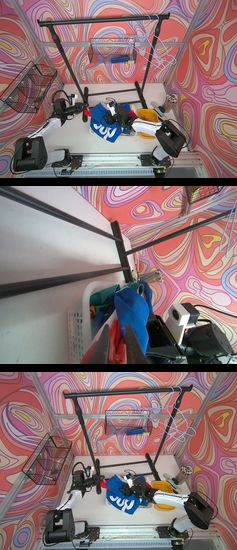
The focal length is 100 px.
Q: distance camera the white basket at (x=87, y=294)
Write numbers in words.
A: One hundred seventy millimetres
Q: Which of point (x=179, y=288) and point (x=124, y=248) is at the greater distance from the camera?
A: Point (x=179, y=288)
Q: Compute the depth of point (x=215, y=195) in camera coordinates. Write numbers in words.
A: Six hundred forty-one millimetres
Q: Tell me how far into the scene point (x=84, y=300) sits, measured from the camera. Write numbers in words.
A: One hundred sixty-five millimetres
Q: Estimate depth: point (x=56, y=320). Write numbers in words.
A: Two hundred ten millimetres
